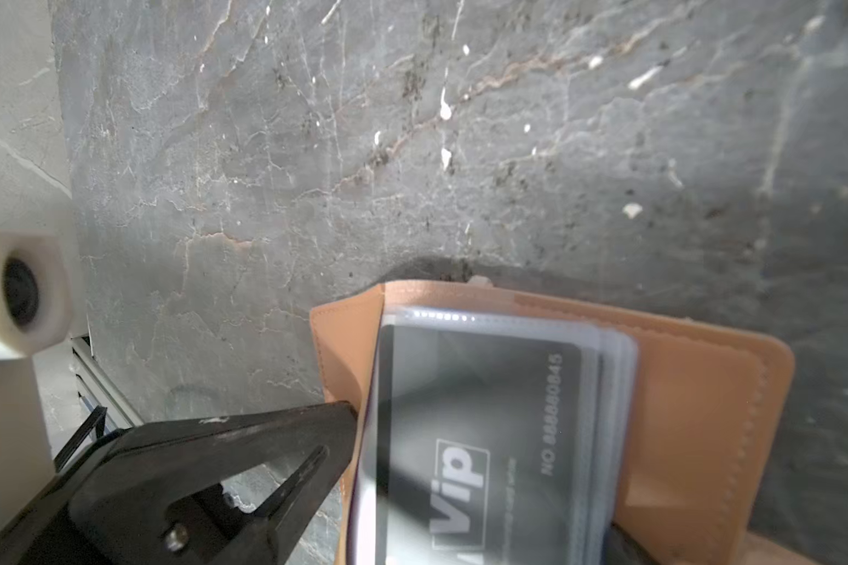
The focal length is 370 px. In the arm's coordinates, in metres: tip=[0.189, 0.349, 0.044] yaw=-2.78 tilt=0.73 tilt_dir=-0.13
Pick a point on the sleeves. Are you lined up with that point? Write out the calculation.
Sleeves: pixel (611, 398)
Spot straight below the gripper: (448, 521)
Error right in the picture ~ 0.037 m
Error up in the picture ~ 0.037 m
Picture right, in the arm's axes = (cos(yaw), sin(yaw)) = (cos(-2.78), sin(-2.78)) = (-0.935, -0.354)
Picture up, in the arm's axes = (-sin(yaw), cos(yaw)) = (0.354, -0.935)
Move = error right * picture right + error up * picture up = 0.037 * (-0.935, -0.354) + 0.037 * (0.354, -0.935) = (-0.021, -0.048) m
Goal = tip + move = (0.189, 0.349) + (-0.021, -0.048) = (0.168, 0.301) m
Distance to move = sqrt((-0.021)**2 + (-0.048)**2) = 0.052 m
Lined up (within 0.02 m)? 0.052 >= 0.02, so no
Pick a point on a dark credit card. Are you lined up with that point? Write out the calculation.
Dark credit card: pixel (471, 398)
Spot straight below the gripper: (448, 521)
Error right in the picture ~ 0.006 m
Error up in the picture ~ 0.033 m
Picture right, in the arm's axes = (cos(yaw), sin(yaw)) = (cos(-2.78), sin(-2.78)) = (-0.935, -0.354)
Picture up, in the arm's axes = (-sin(yaw), cos(yaw)) = (0.354, -0.935)
Move = error right * picture right + error up * picture up = 0.006 * (-0.935, -0.354) + 0.033 * (0.354, -0.935) = (0.006, -0.033) m
Goal = tip + move = (0.189, 0.349) + (0.006, -0.033) = (0.195, 0.316) m
Distance to move = sqrt(0.006**2 + (-0.033)**2) = 0.034 m
Lined up (within 0.02 m)? 0.034 >= 0.02, so no
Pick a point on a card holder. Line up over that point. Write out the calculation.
Card holder: pixel (693, 432)
Spot straight below the gripper: (448, 521)
Error right in the picture ~ 0.052 m
Error up in the picture ~ 0.032 m
Picture right, in the arm's axes = (cos(yaw), sin(yaw)) = (cos(-2.78), sin(-2.78)) = (-0.935, -0.354)
Picture up, in the arm's axes = (-sin(yaw), cos(yaw)) = (0.354, -0.935)
Move = error right * picture right + error up * picture up = 0.052 * (-0.935, -0.354) + 0.032 * (0.354, -0.935) = (-0.037, -0.048) m
Goal = tip + move = (0.189, 0.349) + (-0.037, -0.048) = (0.152, 0.301) m
Distance to move = sqrt((-0.037)**2 + (-0.048)**2) = 0.061 m
Lined up before moving (within 0.02 m)? 0.061 >= 0.02, so no
